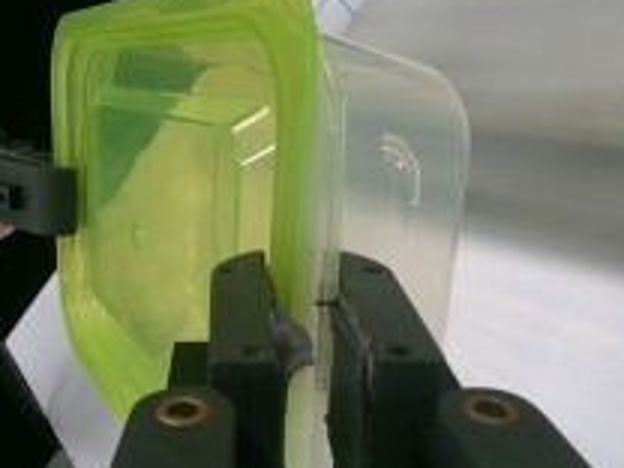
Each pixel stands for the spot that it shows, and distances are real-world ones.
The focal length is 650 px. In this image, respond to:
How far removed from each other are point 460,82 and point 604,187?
0.321ft

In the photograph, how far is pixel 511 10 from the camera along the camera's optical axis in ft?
1.111

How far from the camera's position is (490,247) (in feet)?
0.930

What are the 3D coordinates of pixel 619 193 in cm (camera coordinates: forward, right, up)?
(26.0, 11.5, 1.5)

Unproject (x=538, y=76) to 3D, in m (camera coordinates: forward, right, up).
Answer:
(0.303, 0.098, 0.069)

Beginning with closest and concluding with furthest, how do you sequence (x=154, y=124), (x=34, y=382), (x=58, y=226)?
1. (x=154, y=124)
2. (x=58, y=226)
3. (x=34, y=382)

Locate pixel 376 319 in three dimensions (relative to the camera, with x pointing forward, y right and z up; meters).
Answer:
(0.087, 0.008, -0.011)

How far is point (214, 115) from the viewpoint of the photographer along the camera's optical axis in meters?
0.178

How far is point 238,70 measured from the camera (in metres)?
0.171

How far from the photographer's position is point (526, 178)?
0.956 ft

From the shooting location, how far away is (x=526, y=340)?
250 millimetres

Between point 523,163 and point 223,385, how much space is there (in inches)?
9.76

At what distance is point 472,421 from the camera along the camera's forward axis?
7.1 centimetres

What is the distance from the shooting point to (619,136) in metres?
0.268

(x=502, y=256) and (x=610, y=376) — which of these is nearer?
(x=610, y=376)

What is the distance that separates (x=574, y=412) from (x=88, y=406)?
299 mm

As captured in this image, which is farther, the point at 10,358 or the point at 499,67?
the point at 10,358

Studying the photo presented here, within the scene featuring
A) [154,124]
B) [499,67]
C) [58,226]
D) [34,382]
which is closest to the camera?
[154,124]

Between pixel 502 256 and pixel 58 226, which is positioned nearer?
pixel 58 226

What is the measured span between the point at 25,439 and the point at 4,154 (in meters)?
1.198

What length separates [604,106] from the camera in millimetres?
272

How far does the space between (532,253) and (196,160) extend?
150mm

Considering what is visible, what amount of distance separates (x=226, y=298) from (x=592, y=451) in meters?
0.170
